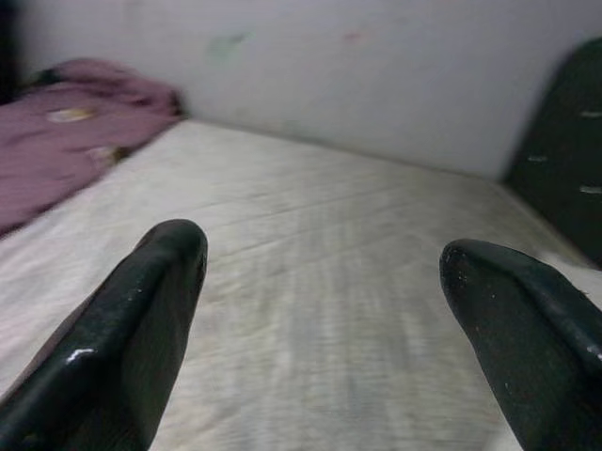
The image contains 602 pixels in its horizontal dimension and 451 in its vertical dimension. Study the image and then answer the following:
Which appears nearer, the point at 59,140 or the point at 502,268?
the point at 502,268

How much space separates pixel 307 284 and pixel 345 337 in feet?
0.429

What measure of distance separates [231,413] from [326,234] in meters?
0.461

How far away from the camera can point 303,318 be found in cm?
60.5

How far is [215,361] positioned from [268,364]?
70mm

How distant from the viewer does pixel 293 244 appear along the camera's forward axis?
78.1cm

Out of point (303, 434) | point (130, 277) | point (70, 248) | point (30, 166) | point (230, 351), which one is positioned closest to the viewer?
point (130, 277)

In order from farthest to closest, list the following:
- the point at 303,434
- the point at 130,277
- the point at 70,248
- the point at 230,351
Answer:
the point at 70,248
the point at 230,351
the point at 303,434
the point at 130,277

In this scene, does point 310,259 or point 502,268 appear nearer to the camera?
point 502,268

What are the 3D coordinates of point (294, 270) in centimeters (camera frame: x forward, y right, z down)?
(71.1, -1.8, 8.5)

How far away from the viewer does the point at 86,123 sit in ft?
3.416

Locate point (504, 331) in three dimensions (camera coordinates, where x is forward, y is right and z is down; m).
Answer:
(0.076, 0.040, 0.021)

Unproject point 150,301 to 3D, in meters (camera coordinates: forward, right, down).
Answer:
(0.066, -0.027, 0.013)

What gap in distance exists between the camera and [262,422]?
445 millimetres

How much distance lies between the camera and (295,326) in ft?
1.930

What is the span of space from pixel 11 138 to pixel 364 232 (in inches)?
33.74

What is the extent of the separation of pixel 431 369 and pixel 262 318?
263mm

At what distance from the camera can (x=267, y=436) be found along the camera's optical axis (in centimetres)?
43.2

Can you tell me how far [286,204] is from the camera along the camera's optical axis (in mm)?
923

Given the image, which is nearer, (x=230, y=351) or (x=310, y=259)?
(x=230, y=351)

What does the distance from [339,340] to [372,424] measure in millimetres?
135

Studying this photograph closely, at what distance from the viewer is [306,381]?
50.5cm

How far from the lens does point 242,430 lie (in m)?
0.432
